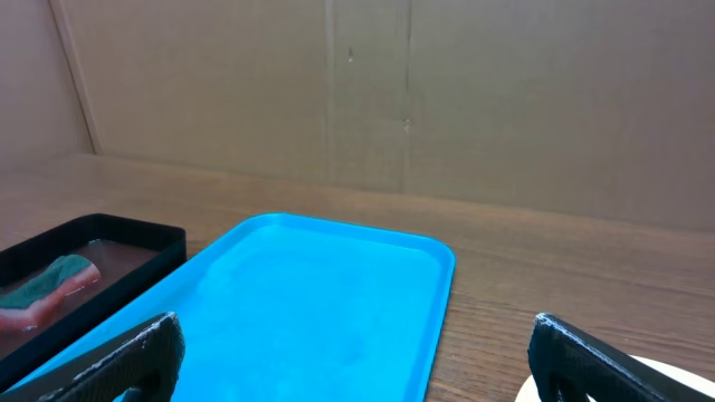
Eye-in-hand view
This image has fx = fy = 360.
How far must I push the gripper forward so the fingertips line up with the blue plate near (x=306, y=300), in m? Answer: 0.231
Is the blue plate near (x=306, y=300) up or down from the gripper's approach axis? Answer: down
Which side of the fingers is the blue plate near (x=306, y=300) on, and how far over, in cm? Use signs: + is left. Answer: 5.2
